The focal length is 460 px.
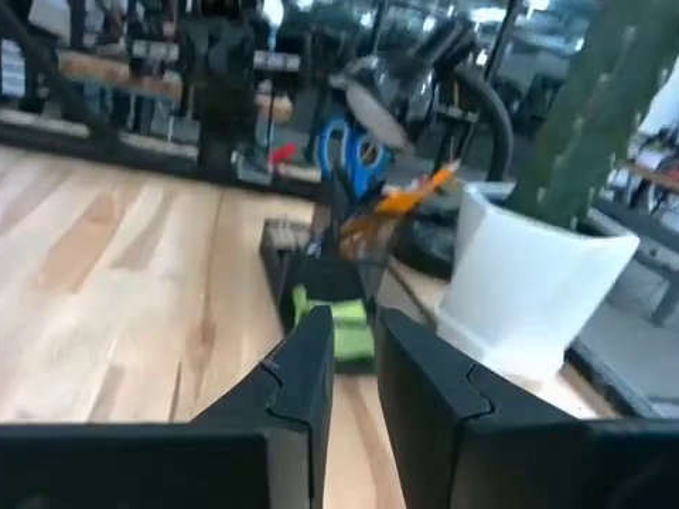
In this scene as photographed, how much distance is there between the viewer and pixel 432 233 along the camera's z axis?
62.3cm

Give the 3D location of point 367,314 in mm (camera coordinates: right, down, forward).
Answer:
(25, 56, 436)

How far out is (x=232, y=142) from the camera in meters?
0.656

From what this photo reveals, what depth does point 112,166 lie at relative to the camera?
62.9cm

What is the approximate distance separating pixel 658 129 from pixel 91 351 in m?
4.626

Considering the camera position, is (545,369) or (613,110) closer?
(613,110)

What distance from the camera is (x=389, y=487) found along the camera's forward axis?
0.879 ft

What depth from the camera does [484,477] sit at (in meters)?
0.057

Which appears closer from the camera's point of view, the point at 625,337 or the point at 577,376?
the point at 577,376

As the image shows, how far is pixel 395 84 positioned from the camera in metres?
0.517

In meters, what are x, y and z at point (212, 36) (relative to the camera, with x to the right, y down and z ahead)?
(-0.129, -0.221, 0.455)

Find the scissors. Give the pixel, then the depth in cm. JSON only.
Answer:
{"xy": [350, 153], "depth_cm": 48.4}

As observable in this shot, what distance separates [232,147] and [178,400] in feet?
1.490

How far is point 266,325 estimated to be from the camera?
1.257 ft

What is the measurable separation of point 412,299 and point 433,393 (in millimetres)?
325

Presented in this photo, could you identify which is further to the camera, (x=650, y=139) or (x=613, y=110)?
(x=650, y=139)

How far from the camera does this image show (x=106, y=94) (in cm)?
156.7

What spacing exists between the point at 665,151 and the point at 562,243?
3746mm
